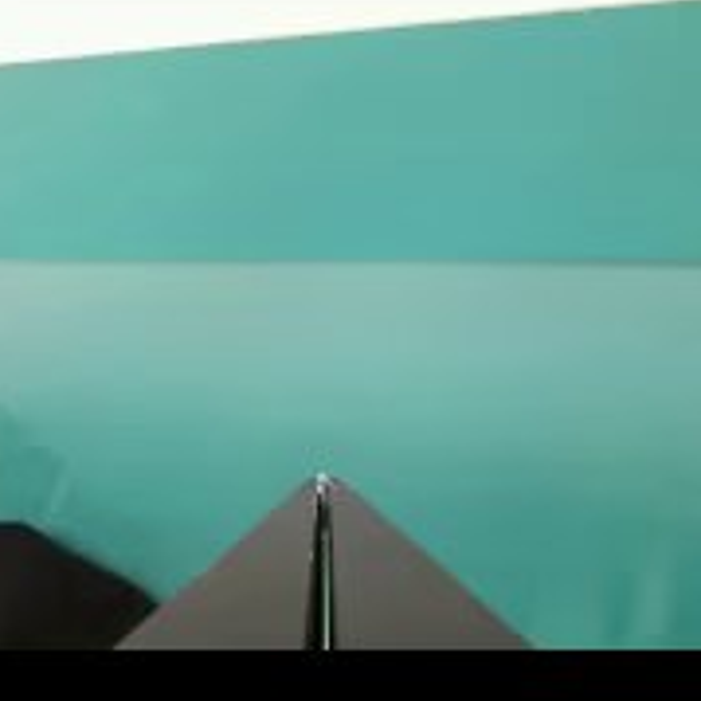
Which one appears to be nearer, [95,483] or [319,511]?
[319,511]

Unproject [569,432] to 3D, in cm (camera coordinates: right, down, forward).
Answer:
(14.9, 5.6, 62.5)

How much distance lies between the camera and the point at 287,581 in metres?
0.121

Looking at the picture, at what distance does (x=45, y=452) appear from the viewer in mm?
743

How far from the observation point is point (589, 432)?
2.038 ft

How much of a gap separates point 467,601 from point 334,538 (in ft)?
0.108

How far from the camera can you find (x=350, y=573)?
13.5 centimetres

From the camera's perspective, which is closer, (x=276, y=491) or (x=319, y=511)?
(x=319, y=511)

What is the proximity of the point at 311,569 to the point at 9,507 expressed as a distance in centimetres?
65.5

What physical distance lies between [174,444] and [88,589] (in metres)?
0.134

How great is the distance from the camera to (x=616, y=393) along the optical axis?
63.4 centimetres

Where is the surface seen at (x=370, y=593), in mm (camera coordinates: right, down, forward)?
(3, 33, 121)

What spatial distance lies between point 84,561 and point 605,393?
39.4 cm

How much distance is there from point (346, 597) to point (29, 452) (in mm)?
676

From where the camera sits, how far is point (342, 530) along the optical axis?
0.144 meters

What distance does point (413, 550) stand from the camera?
13.5 cm

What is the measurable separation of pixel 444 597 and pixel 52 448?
681 mm

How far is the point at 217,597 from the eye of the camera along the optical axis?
0.115 meters

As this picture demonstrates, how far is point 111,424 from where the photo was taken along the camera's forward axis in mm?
742

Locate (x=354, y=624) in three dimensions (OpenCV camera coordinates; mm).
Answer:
(1, 37, 122)
